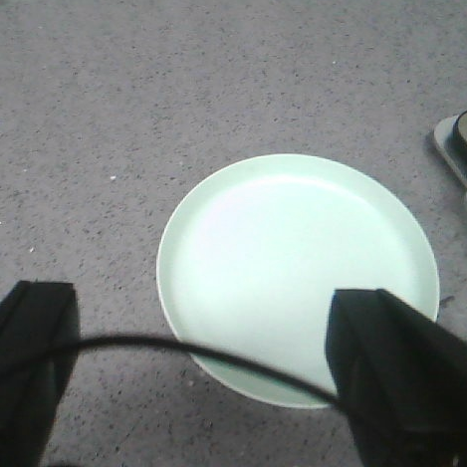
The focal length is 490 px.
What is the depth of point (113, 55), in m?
0.47
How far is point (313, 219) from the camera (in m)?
0.36
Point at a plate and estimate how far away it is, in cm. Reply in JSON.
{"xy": [279, 230], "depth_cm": 35.5}
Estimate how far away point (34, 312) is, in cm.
9.5
